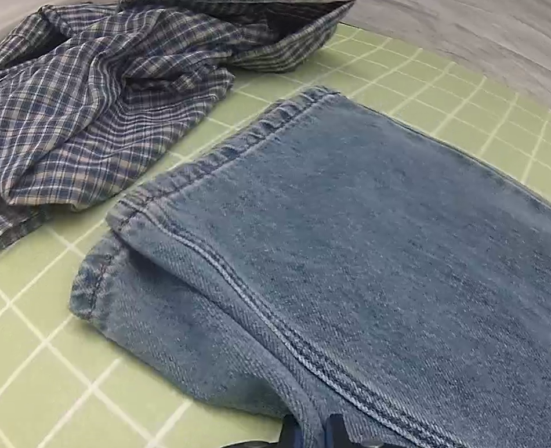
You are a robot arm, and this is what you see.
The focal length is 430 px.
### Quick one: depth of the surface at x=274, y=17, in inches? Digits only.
14.6

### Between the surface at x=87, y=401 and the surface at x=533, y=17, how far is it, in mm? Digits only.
550

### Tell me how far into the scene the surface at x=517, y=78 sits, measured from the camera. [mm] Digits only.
434

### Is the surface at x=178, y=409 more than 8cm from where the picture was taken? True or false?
true

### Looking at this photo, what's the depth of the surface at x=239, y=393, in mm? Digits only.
171

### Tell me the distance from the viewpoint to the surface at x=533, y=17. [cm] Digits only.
39.9

